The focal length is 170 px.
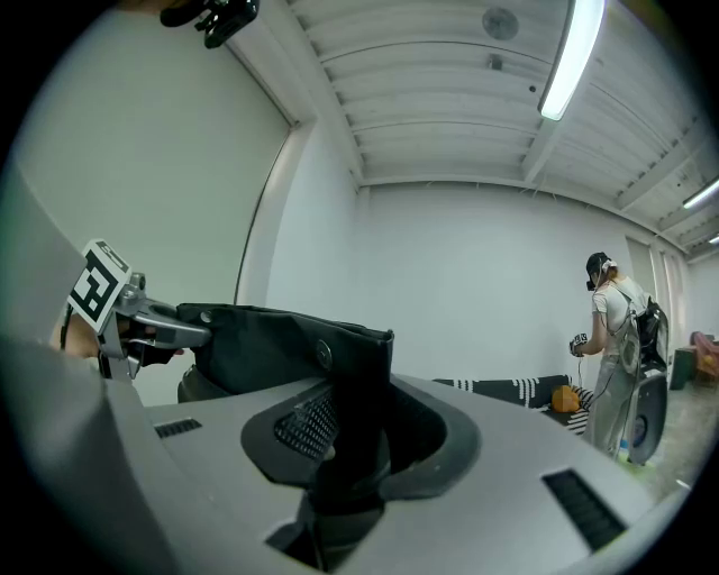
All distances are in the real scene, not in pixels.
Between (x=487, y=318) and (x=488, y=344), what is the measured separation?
0.832 ft

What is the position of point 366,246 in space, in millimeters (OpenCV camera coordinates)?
(49, -480, 1887)

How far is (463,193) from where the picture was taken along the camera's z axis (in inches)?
66.49

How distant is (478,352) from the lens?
4.620ft

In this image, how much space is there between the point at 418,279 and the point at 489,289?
734 millimetres

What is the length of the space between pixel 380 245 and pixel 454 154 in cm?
135.8

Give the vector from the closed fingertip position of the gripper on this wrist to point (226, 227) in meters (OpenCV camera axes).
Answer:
(-0.707, -0.376, 0.618)

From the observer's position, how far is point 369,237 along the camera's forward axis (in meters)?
1.899

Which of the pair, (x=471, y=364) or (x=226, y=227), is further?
(x=471, y=364)

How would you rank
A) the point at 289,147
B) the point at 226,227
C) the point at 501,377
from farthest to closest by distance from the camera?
the point at 501,377 > the point at 289,147 > the point at 226,227

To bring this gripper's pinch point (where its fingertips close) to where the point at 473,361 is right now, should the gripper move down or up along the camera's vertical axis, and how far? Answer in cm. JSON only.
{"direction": "down", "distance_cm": 64.6}

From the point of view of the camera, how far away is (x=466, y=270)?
5.137 feet

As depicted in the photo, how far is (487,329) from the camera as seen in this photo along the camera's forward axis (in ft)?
4.661

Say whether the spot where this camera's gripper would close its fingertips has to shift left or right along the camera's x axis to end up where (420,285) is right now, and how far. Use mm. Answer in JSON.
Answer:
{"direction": "right", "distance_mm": 596}

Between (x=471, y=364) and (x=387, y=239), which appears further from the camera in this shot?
(x=387, y=239)

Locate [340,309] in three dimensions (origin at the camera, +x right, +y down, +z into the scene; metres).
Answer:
(-0.213, 0.204, 1.667)

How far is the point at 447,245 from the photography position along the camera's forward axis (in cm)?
165.7

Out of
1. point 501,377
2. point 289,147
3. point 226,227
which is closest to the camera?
point 226,227

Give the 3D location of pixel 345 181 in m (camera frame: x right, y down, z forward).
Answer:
(-0.176, -1.114, 1.583)

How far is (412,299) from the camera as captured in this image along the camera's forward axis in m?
1.668

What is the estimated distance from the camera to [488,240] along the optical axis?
1541 mm

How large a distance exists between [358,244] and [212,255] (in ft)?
4.730

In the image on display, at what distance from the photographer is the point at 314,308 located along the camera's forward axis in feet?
3.902

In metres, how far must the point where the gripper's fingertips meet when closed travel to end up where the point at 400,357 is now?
1.669

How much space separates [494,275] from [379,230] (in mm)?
1336

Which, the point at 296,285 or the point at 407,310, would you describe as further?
the point at 407,310

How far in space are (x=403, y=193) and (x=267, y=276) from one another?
1839mm
